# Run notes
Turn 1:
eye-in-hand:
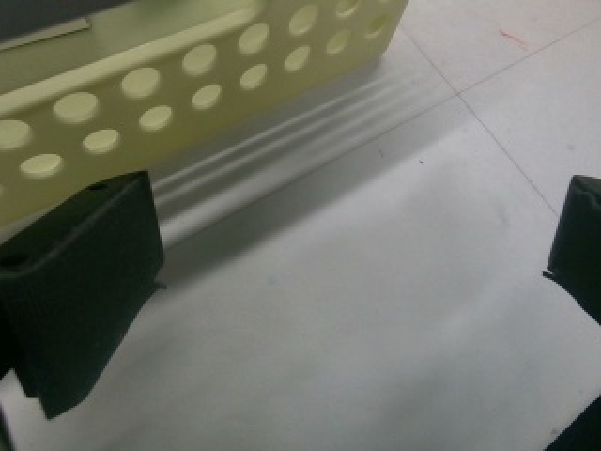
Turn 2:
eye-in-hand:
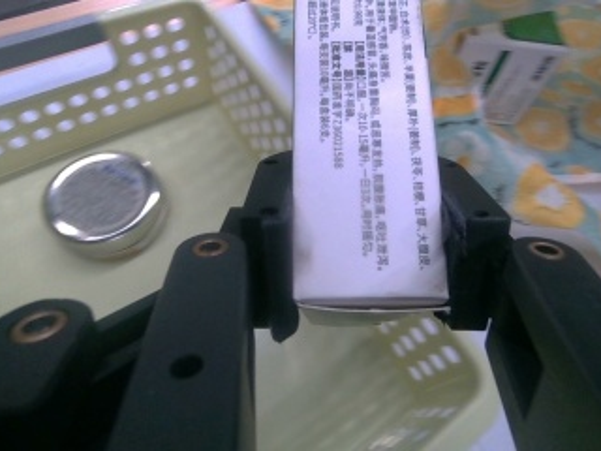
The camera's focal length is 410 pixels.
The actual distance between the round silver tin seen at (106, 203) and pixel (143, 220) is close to 26 millimeters.
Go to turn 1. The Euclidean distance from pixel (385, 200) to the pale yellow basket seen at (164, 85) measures 76 millimeters.
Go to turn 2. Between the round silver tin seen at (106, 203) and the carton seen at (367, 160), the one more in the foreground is the carton.
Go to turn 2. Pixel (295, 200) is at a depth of 74 millimeters.
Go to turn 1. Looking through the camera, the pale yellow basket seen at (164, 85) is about 107 millimeters away.
